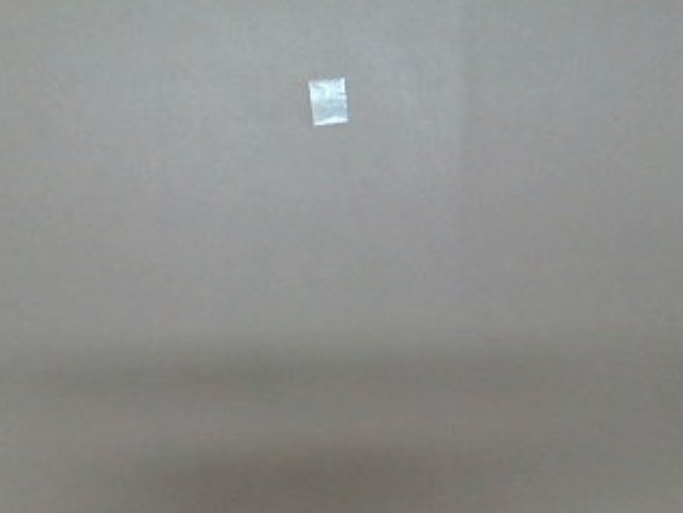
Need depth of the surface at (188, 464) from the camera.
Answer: 59.3 cm
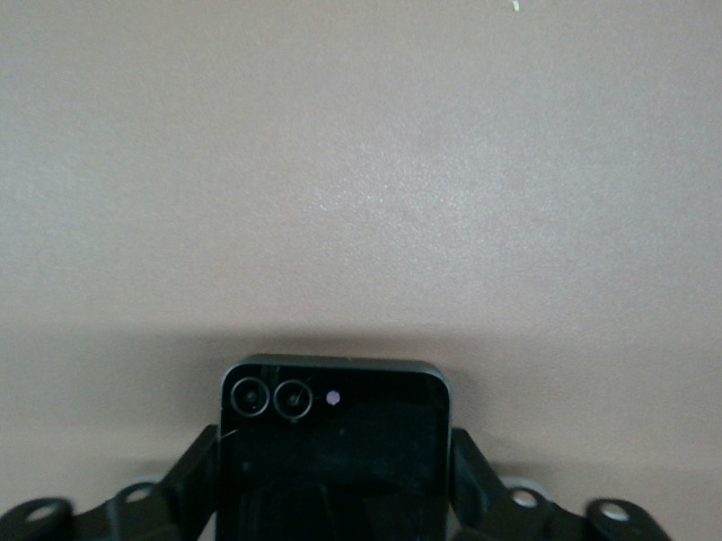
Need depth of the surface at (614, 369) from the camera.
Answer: 14.3 cm
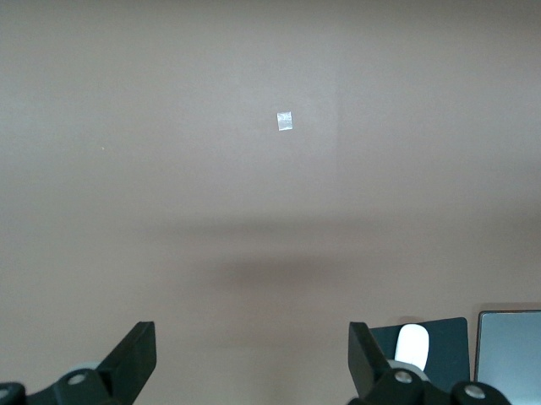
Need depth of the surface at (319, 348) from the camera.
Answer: 63.4 cm
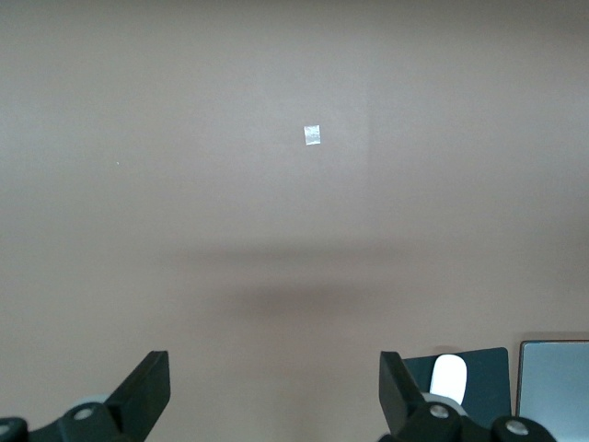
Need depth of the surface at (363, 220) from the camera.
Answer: 60.2 cm
